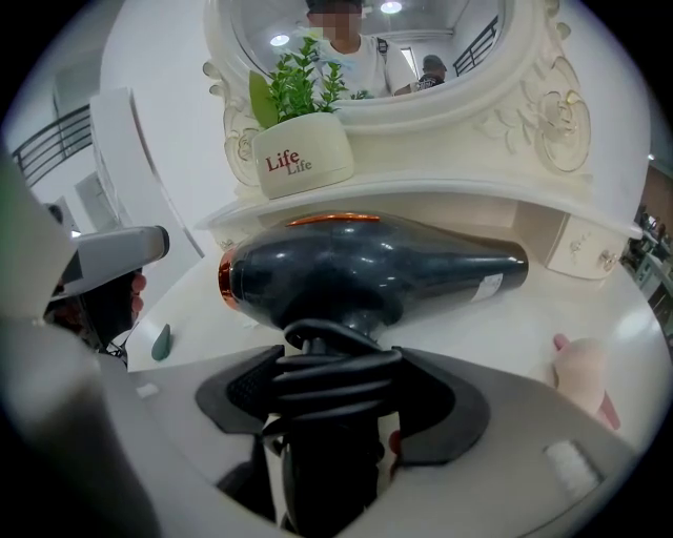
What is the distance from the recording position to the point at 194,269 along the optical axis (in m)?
0.34

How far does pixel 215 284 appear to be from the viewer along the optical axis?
247mm

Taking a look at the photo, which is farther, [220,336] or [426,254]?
[220,336]

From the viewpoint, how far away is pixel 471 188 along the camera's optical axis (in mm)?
100

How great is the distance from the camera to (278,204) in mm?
175

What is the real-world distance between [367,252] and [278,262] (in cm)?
5.1

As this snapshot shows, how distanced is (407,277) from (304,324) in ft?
0.22

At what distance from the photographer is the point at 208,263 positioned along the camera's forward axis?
1.084 ft

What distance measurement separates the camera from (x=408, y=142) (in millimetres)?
169

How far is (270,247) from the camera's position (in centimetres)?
9.1

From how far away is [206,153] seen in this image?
0.28 m

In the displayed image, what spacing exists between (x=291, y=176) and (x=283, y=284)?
0.13 meters

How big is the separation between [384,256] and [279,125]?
0.557 feet

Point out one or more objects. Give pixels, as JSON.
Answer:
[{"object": "cord", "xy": [327, 377]}]

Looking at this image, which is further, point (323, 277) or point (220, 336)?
point (220, 336)

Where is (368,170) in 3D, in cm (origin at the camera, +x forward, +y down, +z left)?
(21.0, -14.6, -4.8)

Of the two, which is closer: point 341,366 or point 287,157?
point 341,366

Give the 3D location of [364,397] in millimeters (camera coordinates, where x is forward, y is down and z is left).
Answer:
(74, 73, -16)
